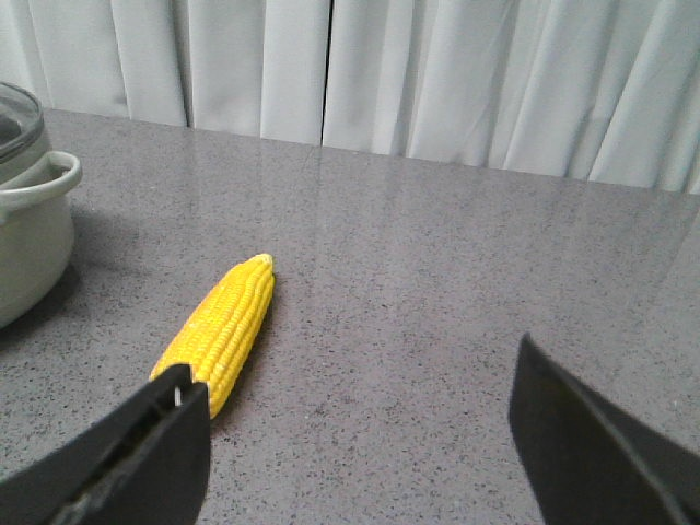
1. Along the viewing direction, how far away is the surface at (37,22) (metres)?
About 0.736 metres.
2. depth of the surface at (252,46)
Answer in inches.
The camera is 29.0 inches from the surface at (252,46).
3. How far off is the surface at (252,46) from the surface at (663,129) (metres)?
About 0.563 metres.
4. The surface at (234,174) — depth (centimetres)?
The depth is 68.3 centimetres.
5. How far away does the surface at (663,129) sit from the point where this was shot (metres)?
That's 0.724 metres.
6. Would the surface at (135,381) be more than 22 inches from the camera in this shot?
no
